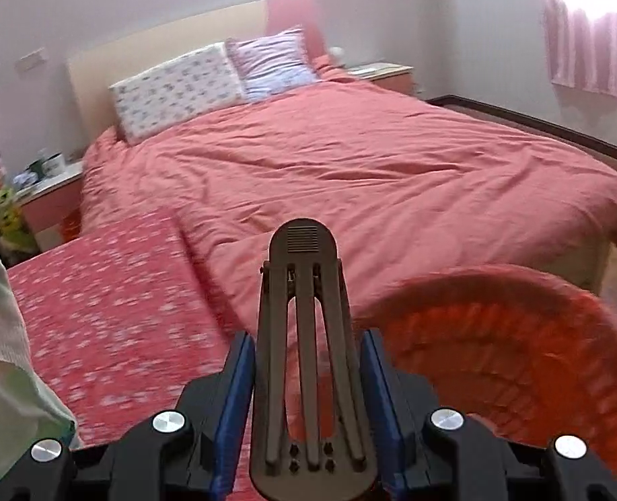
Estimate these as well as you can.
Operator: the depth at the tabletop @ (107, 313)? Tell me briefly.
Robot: The camera is 14.5 inches from the tabletop @ (107, 313).
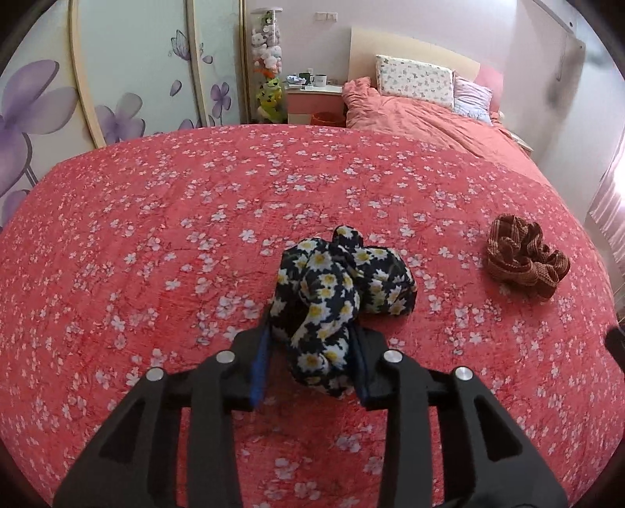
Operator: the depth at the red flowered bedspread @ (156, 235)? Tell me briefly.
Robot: The camera is 6.5 inches from the red flowered bedspread @ (156, 235).
